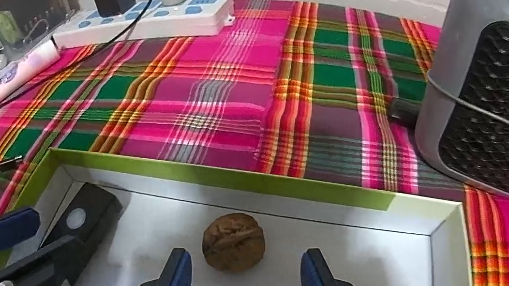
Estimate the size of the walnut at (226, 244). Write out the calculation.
Actual size ≈ 2.9 cm
Edges: (202, 249), (264, 237)
Size in pixels = √((264 - 202)² + (249 - 237)²) = 63 px
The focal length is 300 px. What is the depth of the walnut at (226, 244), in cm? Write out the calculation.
Distance from the camera = focal length × actual size / size in pixels = 300 × 2.9 / 63 = 13.8 cm
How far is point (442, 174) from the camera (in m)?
0.17
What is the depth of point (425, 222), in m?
0.14
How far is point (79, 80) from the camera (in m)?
0.28
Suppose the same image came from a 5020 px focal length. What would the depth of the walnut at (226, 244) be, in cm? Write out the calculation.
Distance from the camera = focal length × actual size / size in pixels = 5020 × 2.9 / 63 = 231.1 cm
